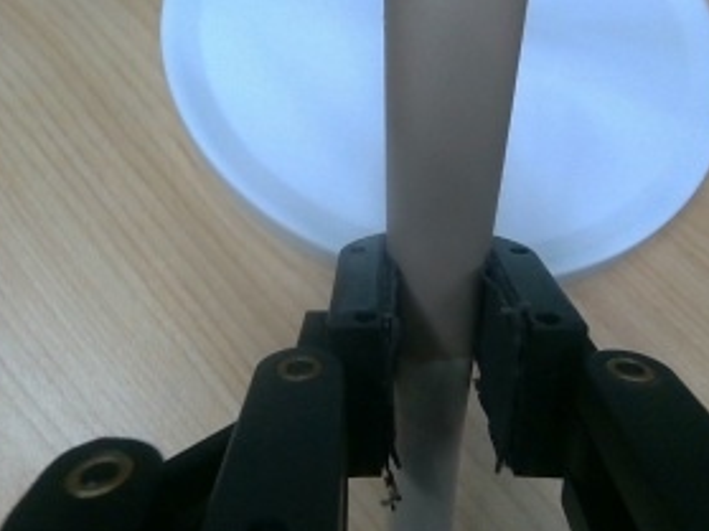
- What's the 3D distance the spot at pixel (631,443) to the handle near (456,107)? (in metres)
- Roughly 0.045 m in a straight line.
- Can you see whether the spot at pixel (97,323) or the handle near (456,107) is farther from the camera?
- The spot at pixel (97,323) is farther.
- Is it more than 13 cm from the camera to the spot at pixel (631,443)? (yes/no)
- no
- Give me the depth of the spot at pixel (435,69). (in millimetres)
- The camera is 69 mm from the spot at pixel (435,69).
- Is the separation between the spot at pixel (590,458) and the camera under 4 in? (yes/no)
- yes
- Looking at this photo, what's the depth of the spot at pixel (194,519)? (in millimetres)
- The spot at pixel (194,519) sits about 63 mm away.
